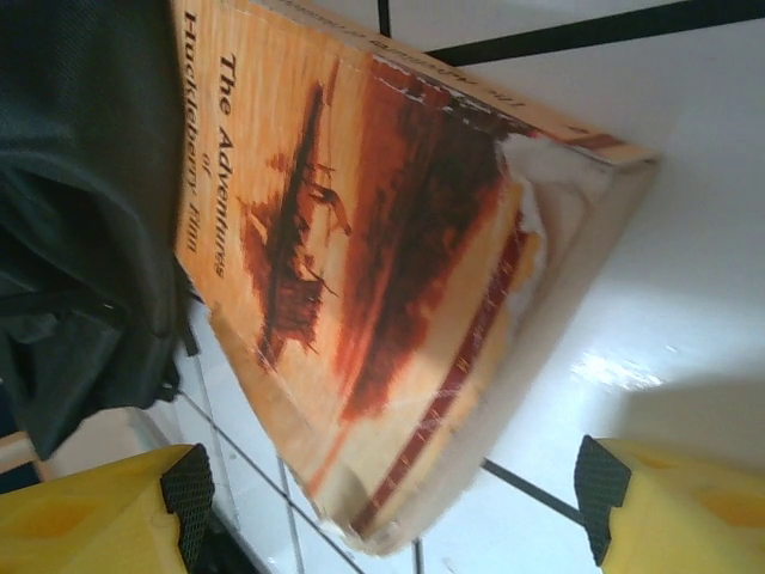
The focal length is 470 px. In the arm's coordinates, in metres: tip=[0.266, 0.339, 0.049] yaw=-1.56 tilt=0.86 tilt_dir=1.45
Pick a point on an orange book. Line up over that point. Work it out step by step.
Orange book: at (399, 226)
Where the gripper would land: (422, 447)
Offset right in the picture ≈ -0.010 m
Offset up in the picture ≈ 0.044 m
Picture right, in the arm's axes = (cos(yaw), sin(yaw)) = (cos(-1.56), sin(-1.56)) = (0.011, -1.000)
Picture up, in the arm's axes = (-sin(yaw), cos(yaw)) = (1.000, 0.011)
Move = offset right × picture right + offset up × picture up = -0.010 × (0.011, -1.000) + 0.044 × (1.000, 0.011) = (0.044, 0.010) m
Goal = tip + move = (0.266, 0.339) + (0.044, 0.010) = (0.310, 0.349) m
Length of the move = √(0.044² + 0.010²) = 0.045 m
Lined up before moving (within 0.02 m)? 0.045 ≥ 0.02, so no
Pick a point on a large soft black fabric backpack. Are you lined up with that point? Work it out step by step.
Large soft black fabric backpack: at (73, 90)
Where the gripper would land: (422, 447)
Offset right in the picture ≈ -0.120 m
Offset up in the picture ≈ 0.074 m
Picture right, in the arm's axes = (cos(yaw), sin(yaw)) = (cos(-1.56), sin(-1.56)) = (0.011, -1.000)
Picture up, in the arm's axes = (-sin(yaw), cos(yaw)) = (1.000, 0.011)
Move = offset right × picture right + offset up × picture up = -0.120 × (0.011, -1.000) + 0.074 × (1.000, 0.011) = (0.073, 0.121) m
Goal = tip + move = (0.266, 0.339) + (0.073, 0.121) = (0.339, 0.460) m
Length of the move = √(0.073² + 0.121²) = 0.141 m
Lined up (within 0.02 m)? 0.141 ≥ 0.02, so no
